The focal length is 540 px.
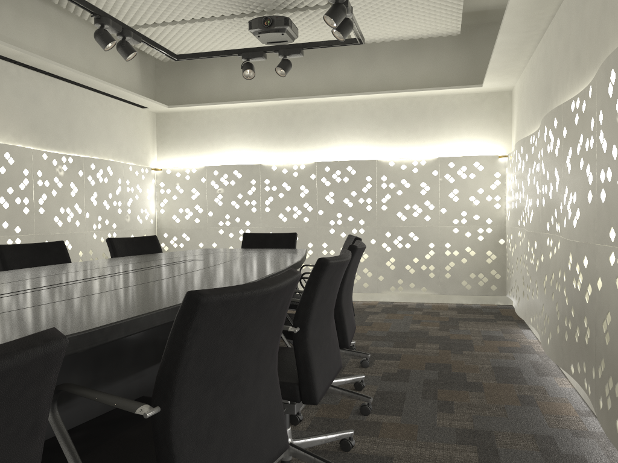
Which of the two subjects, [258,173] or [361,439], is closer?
[361,439]

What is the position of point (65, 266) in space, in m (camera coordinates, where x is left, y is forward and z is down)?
(1.13, 2.49, 0.16)

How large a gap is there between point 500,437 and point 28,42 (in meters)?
4.18

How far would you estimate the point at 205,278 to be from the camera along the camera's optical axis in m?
1.94

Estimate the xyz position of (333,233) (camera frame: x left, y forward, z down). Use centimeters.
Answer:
(-24, 534, 2)

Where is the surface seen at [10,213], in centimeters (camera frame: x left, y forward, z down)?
(215, 385, -13)

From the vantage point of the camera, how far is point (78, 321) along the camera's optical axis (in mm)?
1181

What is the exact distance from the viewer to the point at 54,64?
3.97 m

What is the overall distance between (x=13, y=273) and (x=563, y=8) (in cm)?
301

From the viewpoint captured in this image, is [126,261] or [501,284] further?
[501,284]

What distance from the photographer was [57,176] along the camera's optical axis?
14.2 ft

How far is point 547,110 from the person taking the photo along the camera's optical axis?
11.0ft

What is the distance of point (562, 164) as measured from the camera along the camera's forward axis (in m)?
2.60

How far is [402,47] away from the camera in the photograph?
524cm

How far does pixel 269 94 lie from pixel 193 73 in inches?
35.5

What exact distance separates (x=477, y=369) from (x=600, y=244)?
125cm

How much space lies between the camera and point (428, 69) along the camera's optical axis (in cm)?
519

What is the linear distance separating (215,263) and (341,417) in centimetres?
92

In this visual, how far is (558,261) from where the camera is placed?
9.02 feet

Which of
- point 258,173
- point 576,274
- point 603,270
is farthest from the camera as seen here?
point 258,173

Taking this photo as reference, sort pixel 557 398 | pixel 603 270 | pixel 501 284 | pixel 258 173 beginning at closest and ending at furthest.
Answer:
1. pixel 603 270
2. pixel 557 398
3. pixel 501 284
4. pixel 258 173

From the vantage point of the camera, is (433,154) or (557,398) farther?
(433,154)

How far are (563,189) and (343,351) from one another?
1.48 metres
